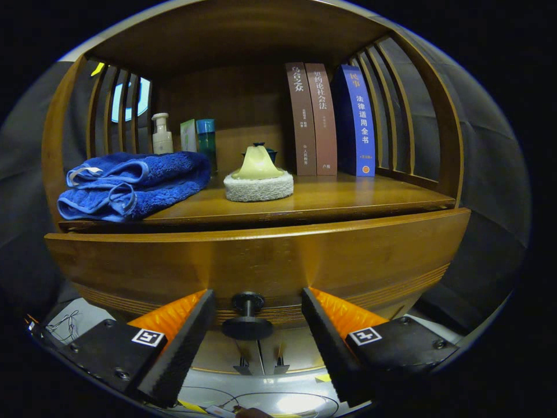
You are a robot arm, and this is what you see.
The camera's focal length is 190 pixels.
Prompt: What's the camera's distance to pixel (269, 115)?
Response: 43.6 centimeters

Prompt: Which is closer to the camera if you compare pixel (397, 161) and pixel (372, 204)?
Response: pixel (372, 204)

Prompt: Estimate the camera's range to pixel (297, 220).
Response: 14.9 centimeters

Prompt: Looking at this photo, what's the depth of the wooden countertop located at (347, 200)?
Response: 17.2 centimeters

